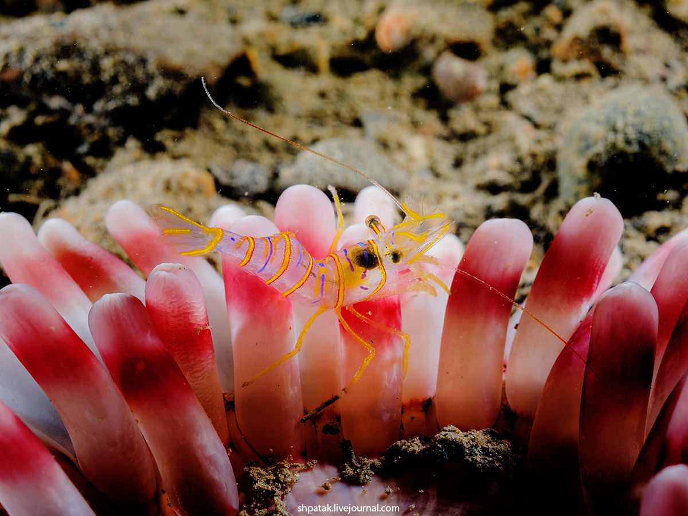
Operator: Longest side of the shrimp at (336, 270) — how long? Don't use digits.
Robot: Four centimetres
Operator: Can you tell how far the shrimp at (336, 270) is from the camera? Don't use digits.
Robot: Six centimetres
